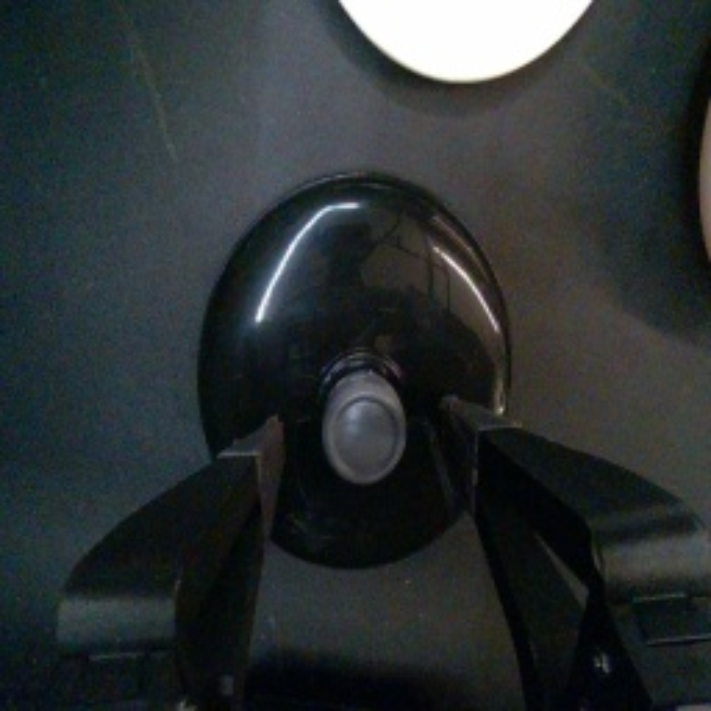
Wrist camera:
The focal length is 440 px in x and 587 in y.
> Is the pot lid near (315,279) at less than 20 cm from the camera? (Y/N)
Y
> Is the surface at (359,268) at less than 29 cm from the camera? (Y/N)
Y
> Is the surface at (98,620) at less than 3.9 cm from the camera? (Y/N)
N
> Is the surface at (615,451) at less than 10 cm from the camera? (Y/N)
N
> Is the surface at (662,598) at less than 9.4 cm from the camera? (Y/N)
Y
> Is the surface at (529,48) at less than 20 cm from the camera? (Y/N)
Y
